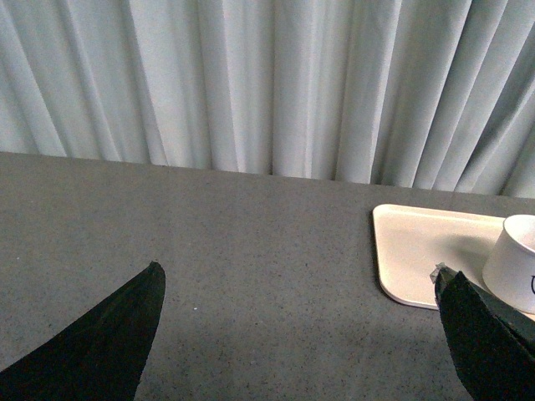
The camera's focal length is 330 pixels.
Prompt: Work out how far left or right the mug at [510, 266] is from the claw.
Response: right by 26 centimetres

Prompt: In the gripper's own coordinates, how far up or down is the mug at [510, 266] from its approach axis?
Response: down by 18 centimetres

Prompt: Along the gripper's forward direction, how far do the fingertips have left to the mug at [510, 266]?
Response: approximately 21 centimetres

